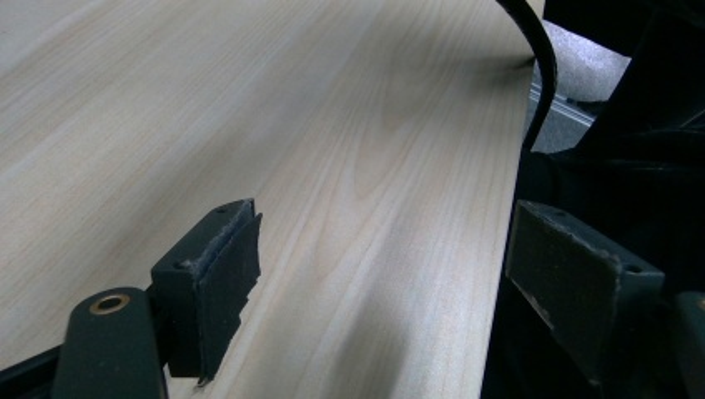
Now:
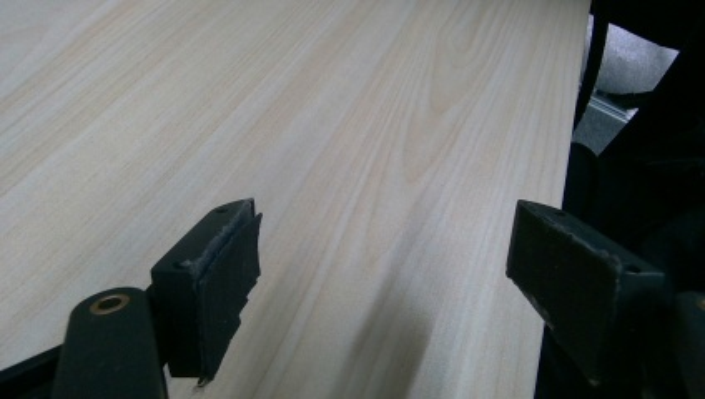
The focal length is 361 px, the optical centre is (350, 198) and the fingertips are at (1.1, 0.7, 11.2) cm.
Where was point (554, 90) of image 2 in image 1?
[505, 105]
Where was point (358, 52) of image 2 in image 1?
[312, 71]
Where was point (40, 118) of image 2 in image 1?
out of view
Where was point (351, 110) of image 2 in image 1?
[304, 129]
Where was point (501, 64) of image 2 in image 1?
[454, 79]
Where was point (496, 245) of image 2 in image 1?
[446, 257]
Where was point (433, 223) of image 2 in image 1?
[382, 239]
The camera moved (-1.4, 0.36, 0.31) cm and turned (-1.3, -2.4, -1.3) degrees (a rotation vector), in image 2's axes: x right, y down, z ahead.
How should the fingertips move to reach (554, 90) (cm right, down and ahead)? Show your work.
Match in image 1: (505, 105)
Lens distortion: small
Without the rotation = (505, 105) rotated by (1.3, 2.4, 1.3) degrees = (527, 98)
Shift in x = 527 − 554 = -27 px
Pixels from centre = 527 − 350 = 177 px
Depth = (focal length × move right − pixels from centre × move ahead) / shift = (361 × (-1.4) − 177 × 0.31) / (-27) = (-505.4 − 54.87) / (-27) = -560.27 / (-27) = 20.8 cm
Right of the camera = (x − centre x) × depth / focal length = (554 − 350) × 20.8 / 361 = 11.8 cm
Down from the camera = (y − centre y) × depth / focal length = (90 − 198) × 20.8 / 361 = -6.2 cm
From the fingertips = (right, down, depth) − fingertips = (11.8, -6.2, 20.8) − (1.1, 0.7, 11.2) = (10.7, -6.9, 9.6) cm
Is that point where the fingertips would close? no
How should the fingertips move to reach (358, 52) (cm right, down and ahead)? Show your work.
Match in image 1: (312, 71)
Lens distortion: small
Without the rotation = (312, 71) rotated by (1.3, 2.4, 1.3) degrees = (330, 62)
Shift in x = 330 − 358 = -28 px
Pixels from centre = 330 − 350 = -20 px
Depth = (focal length × move right − pixels from centre × move ahead) / shift = (361 × (-1.4) − (-20) × 0.31) / (-28) = (-505.4 − (-6.2)) / (-28) = -499.2 / (-28) = 17.8 cm
Right of the camera = (x − centre x) × depth / focal length = (358 − 350) × 17.8 / 361 = 0.4 cm
Down from the camera = (y − centre y) × depth / focal length = (52 − 198) × 17.8 / 361 = -7.2 cm
From the fingertips = (right, down, depth) − fingertips = (0.4, -7.2, 17.8) − (1.1, 0.7, 11.2) = (-0.7, -7.9, 6.6) cm
Is that point where the fingertips would close? no
